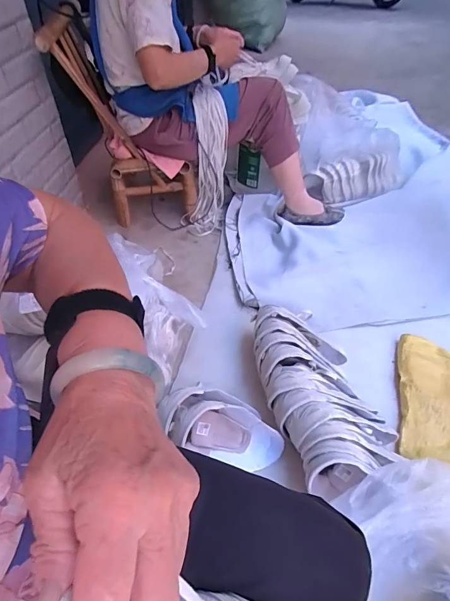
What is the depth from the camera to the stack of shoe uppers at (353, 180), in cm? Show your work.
Edge pixels: (307, 189), (399, 167)
Actual size across the view ≈ 34.1 cm
Size in the image = √((399 - 307)² + (189 - 167)²) = 95 px
Focal length ≈ 370 px
Depth = focal length · actual size / size in the image = 370 · 34.1 / 95 = 132.8 cm
